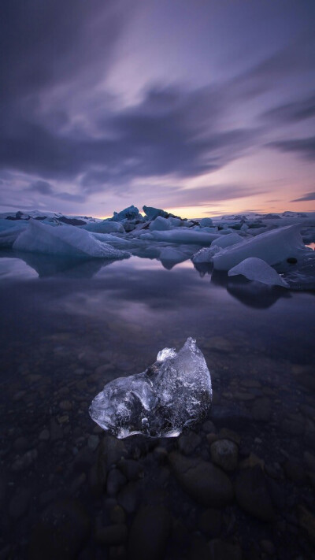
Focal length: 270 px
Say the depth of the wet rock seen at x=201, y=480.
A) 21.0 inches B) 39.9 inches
A)
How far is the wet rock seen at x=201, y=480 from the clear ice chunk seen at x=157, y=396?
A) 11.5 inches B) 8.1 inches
B)
